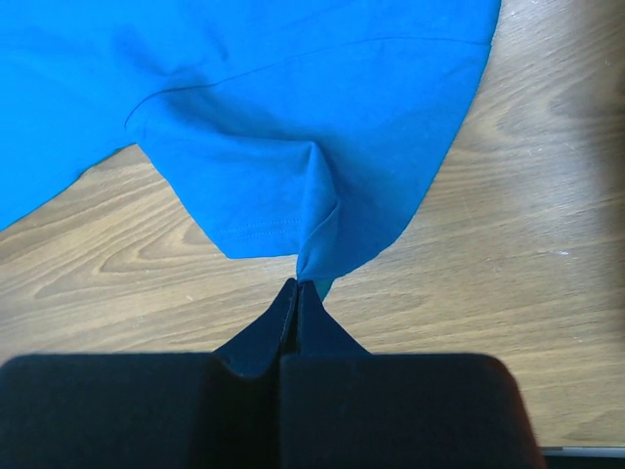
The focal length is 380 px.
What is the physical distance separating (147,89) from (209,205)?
0.239ft

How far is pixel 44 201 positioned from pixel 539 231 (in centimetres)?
32.3

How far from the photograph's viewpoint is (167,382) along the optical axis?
33 millimetres

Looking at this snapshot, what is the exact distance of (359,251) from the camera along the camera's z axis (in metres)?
0.201

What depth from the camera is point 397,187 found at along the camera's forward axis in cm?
19.1

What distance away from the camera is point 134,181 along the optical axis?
24.7 cm

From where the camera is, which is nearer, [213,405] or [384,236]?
[213,405]

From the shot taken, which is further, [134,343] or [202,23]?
[134,343]

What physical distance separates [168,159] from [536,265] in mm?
204

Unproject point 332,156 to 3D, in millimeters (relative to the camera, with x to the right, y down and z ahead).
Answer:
(9, -41, 196)

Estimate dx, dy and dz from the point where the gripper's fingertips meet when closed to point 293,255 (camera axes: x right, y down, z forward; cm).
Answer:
(-0.7, -0.8, 8.0)

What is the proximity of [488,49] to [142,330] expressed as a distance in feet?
0.983

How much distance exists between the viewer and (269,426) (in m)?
0.056

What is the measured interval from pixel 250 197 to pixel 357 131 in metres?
0.071

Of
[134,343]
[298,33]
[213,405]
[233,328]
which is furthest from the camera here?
[134,343]

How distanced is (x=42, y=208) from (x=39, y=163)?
39mm

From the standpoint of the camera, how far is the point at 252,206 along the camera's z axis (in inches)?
8.62

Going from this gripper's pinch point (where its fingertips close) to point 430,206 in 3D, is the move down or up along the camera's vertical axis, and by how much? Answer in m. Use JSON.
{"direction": "up", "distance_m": 0.035}

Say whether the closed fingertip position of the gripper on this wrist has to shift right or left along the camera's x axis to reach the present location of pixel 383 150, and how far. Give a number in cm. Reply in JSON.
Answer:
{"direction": "right", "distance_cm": 3.9}

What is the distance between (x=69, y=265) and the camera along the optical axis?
302 millimetres

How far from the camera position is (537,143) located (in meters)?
0.165

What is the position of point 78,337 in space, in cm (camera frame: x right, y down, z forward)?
(-21.1, 9.0, 33.9)

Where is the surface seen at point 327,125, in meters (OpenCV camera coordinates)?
(0.006, -0.056, 0.192)

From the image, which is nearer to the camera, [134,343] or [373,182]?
[373,182]

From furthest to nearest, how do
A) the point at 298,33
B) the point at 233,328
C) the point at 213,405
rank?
the point at 233,328 > the point at 298,33 > the point at 213,405

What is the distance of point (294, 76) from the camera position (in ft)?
0.618

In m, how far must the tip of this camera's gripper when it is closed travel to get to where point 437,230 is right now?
0.085
